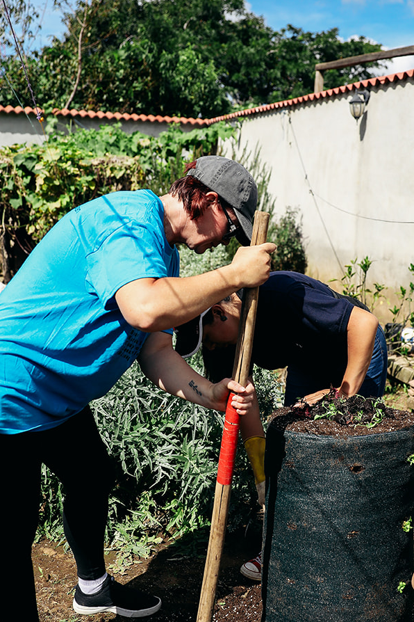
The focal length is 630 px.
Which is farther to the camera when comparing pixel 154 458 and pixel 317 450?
pixel 154 458

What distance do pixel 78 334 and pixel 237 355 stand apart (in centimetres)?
53

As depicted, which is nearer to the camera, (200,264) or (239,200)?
(239,200)

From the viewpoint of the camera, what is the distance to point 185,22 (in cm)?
2561

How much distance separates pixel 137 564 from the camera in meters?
2.97

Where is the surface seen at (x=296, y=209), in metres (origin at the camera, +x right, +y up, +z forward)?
(1.34, 1.51, 9.31)

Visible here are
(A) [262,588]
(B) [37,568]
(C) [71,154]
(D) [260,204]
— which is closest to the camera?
(A) [262,588]

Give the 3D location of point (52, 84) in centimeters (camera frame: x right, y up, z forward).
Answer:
(-406, 601, 1717)

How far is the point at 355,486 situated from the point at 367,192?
5.85 metres

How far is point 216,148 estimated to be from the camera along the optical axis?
11.6 meters

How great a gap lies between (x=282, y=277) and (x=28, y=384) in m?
1.02

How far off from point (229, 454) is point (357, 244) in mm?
5837

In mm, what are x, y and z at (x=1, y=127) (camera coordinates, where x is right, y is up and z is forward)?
(-3901, 3517, 12517)

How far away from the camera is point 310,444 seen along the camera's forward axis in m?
1.93

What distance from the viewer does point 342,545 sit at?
6.38ft

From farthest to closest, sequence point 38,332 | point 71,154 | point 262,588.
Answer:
point 71,154 → point 262,588 → point 38,332

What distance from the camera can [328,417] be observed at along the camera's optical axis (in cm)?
208

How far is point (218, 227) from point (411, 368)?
157 inches

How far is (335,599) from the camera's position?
6.51ft

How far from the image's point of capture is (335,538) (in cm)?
194

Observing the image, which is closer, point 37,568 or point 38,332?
point 38,332

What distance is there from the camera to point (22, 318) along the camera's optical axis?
184 centimetres

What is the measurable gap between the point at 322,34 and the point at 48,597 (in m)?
27.6
